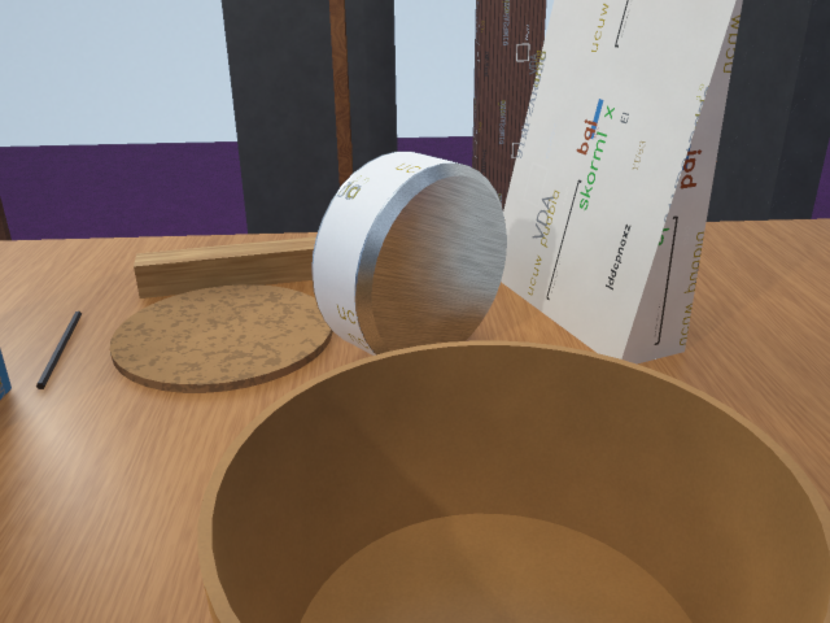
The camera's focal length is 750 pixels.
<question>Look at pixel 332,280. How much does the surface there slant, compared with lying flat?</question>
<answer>Roughly 85 deg.</answer>
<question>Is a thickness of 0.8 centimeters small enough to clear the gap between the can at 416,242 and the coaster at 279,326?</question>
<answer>Yes.</answer>
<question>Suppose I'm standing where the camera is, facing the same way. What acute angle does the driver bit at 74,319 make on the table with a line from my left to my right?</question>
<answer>Roughly 80 deg.</answer>
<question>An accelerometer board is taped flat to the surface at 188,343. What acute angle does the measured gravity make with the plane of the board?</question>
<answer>Roughly 90 deg.</answer>
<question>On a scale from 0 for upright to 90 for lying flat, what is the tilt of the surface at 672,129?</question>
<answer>Roughly 13 deg.</answer>
